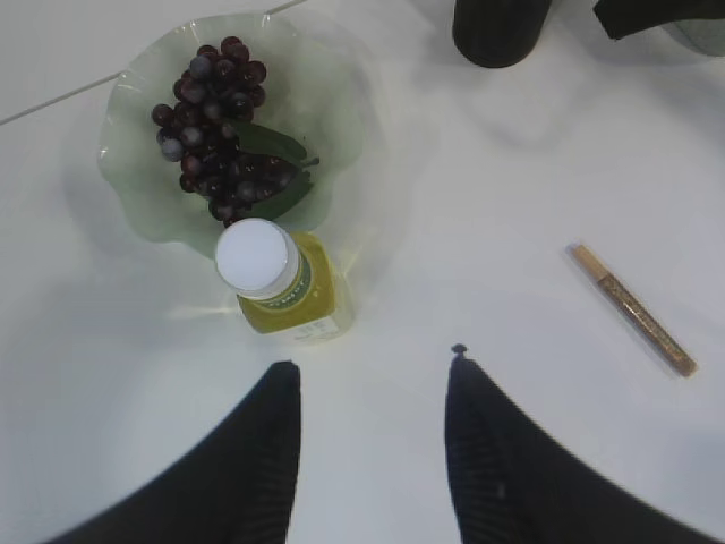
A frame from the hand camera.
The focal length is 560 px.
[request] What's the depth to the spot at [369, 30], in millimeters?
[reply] 540 mm.
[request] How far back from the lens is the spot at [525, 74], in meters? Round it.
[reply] 0.52 m.
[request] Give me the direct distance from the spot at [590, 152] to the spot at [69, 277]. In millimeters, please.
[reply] 476 mm.
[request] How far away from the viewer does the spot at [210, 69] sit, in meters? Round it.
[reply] 0.45 m.
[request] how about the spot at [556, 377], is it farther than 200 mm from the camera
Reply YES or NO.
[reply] YES.
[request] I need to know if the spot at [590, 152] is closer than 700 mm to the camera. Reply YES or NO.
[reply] YES.
